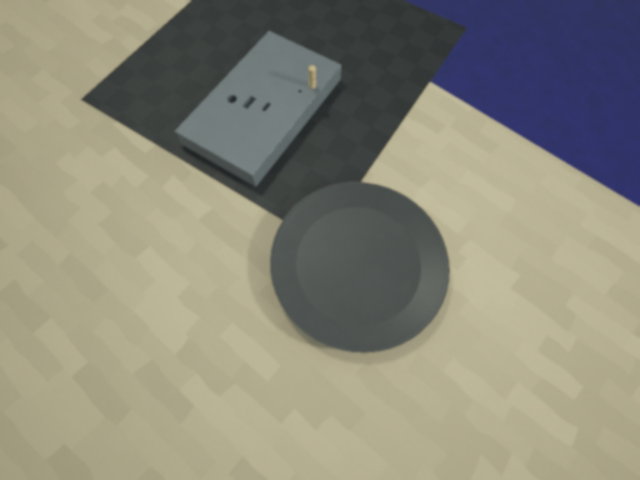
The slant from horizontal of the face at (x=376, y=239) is 0 deg.
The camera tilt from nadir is 22 deg.
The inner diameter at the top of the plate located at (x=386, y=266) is 18 cm.
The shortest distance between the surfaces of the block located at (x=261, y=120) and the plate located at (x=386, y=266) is 5 cm.
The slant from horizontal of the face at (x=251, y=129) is 0 deg.
